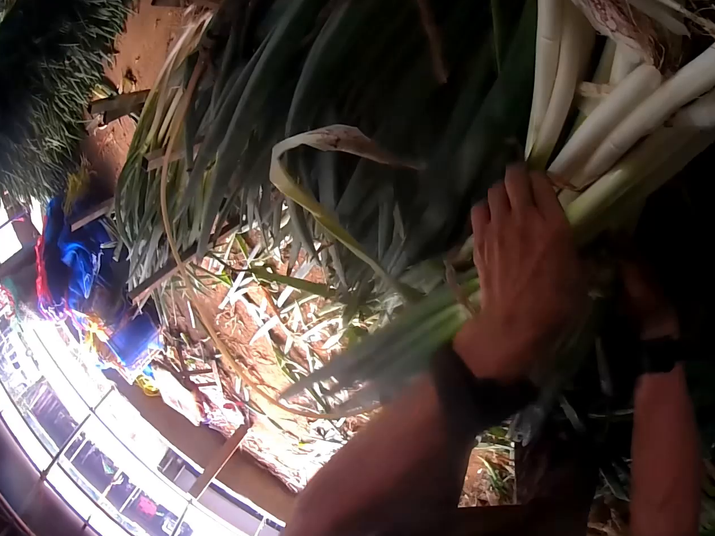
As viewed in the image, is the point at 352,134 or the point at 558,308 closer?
the point at 558,308

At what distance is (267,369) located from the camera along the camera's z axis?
1.458 metres

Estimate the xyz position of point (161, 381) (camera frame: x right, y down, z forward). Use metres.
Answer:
(-1.032, 0.557, 1.511)

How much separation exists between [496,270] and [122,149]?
1.568m

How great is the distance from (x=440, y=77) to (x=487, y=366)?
0.905 feet

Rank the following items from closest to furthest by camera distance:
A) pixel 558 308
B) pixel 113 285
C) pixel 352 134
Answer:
pixel 558 308, pixel 352 134, pixel 113 285

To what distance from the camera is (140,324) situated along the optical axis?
1.491 m

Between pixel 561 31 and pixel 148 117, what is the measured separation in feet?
2.956

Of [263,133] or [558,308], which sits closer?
[558,308]

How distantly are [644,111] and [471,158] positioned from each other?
19.7cm

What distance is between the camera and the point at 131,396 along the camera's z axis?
6.178ft

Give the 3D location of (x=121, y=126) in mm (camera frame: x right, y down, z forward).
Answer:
(-1009, -579, 1107)

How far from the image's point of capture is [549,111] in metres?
0.251

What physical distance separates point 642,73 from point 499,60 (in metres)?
0.155

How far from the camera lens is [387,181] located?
0.423m

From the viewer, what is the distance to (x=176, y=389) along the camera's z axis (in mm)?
1470

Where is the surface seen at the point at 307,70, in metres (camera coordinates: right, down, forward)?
(-0.054, -0.185, 0.288)

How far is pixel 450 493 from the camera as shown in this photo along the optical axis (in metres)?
0.372

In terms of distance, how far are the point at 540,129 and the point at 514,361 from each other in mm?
208

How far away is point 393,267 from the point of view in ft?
1.580

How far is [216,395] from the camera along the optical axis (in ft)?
5.794

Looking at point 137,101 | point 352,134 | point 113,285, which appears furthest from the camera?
point 113,285
